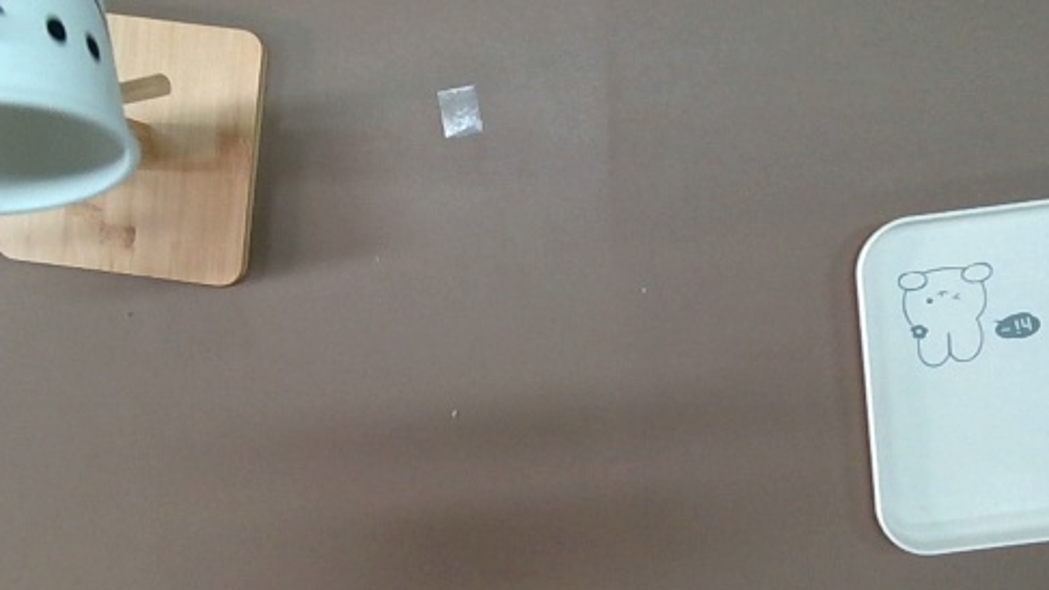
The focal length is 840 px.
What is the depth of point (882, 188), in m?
0.523
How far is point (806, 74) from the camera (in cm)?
51.7
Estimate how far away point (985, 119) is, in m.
0.517
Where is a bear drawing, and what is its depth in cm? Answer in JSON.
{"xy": [942, 300], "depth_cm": 52.8}
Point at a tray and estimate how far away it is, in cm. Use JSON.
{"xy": [1019, 326], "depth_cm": 52.9}
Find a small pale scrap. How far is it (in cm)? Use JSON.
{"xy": [459, 106], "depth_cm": 52.2}
